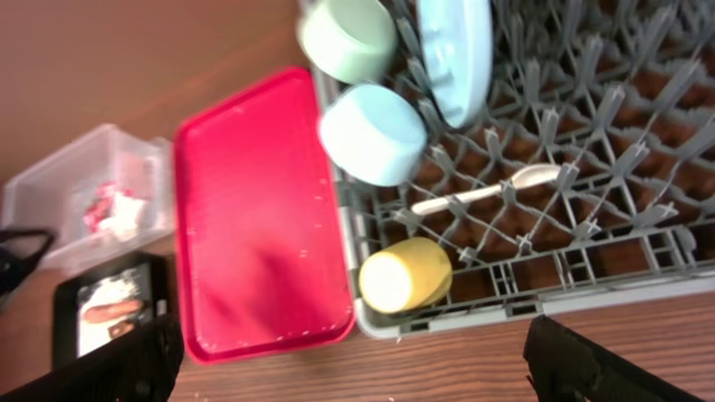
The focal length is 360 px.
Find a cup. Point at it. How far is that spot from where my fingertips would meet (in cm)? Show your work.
Where the fingertips would meet: at (353, 333), depth ≈ 9.5 cm
Cup: at (346, 28), depth ≈ 40.3 cm
Ahead = object depth - fingertip depth = 40.3 - 9.5 = 30.8 cm
Right of the fingertips ≈ -0.8 cm
Down from the fingertips ≈ -22.7 cm
Straight-line distance = sqrt(ahead^2 + right^2 + down^2) = sqrt(30.8^2 + (-0.8)^2 + (-22.7)^2) = 38.3 cm
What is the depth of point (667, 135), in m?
0.356
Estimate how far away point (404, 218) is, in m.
0.376
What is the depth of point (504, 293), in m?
0.387
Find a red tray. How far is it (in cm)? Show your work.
Pixel: (266, 300)
Opposite edges: (234, 97), (273, 352)
Apparent size = sqrt((273 - 234)^2 + (352 - 97)^2) = 258 px
Physical size ≈ 40.6 cm
Depth = focal length * physical size / apparent size = 360 * 40.6 / 258 = 56.7 cm
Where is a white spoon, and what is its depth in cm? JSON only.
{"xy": [534, 174], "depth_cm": 37.0}
